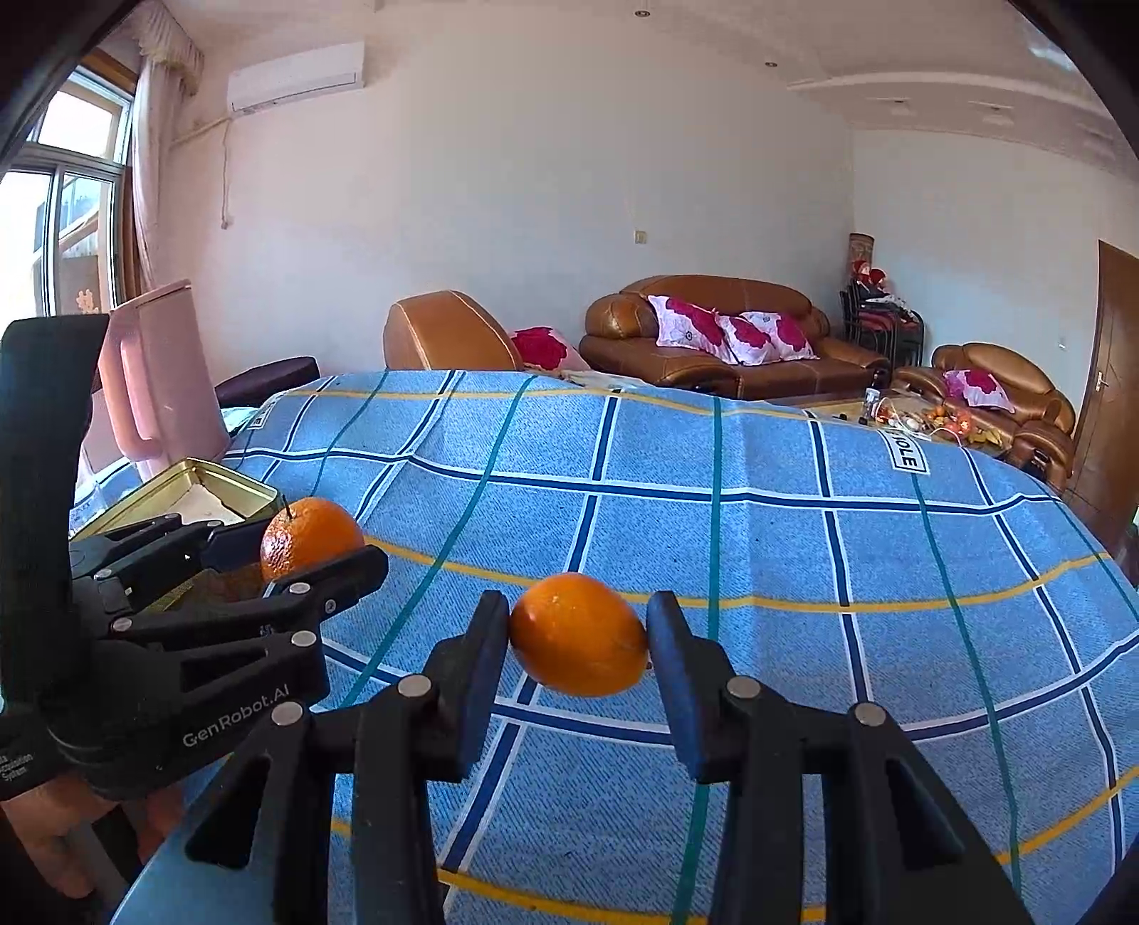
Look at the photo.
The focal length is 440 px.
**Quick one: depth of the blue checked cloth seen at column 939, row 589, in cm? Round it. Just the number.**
19

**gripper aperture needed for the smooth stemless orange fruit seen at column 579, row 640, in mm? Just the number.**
40

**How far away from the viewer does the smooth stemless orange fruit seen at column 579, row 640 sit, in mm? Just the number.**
109

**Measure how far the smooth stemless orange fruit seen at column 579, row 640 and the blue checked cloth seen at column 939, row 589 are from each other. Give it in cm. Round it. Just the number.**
23

